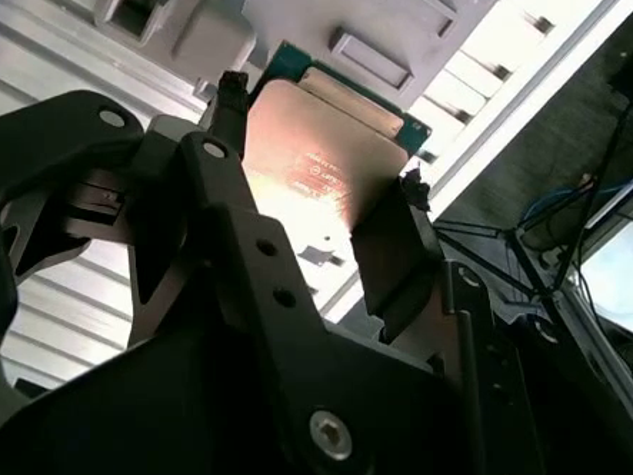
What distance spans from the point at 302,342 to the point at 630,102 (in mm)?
1405

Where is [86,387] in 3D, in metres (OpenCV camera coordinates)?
(-0.025, 0.016, 0.062)

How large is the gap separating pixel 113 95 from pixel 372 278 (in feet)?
1.04

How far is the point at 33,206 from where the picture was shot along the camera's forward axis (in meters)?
0.09

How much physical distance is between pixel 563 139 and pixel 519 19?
1130 millimetres

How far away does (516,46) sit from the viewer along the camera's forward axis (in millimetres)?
390

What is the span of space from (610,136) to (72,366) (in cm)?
132.7

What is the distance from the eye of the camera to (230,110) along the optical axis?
12.9 centimetres

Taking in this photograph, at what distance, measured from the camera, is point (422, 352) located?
109 millimetres

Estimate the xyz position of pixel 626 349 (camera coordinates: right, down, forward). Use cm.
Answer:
(89.5, 32.2, 173.6)

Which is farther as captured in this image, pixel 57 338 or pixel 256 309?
pixel 57 338

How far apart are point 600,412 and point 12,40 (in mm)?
403

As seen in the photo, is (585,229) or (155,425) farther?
(585,229)

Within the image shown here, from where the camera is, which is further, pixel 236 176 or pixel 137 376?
pixel 236 176

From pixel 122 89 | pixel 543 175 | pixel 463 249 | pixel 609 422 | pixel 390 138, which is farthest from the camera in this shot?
pixel 543 175

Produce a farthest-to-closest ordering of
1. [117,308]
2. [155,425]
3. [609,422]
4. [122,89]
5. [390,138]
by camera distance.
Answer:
[117,308] → [122,89] → [390,138] → [609,422] → [155,425]

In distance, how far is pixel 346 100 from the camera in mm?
138

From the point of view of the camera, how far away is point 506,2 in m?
0.37

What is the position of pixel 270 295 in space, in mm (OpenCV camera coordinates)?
(-6, 8, 77)

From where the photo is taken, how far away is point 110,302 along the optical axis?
1.673ft

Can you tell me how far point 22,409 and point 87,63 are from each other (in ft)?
1.22

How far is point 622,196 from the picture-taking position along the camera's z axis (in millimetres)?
1217

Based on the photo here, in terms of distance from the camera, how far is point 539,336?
0.11 m
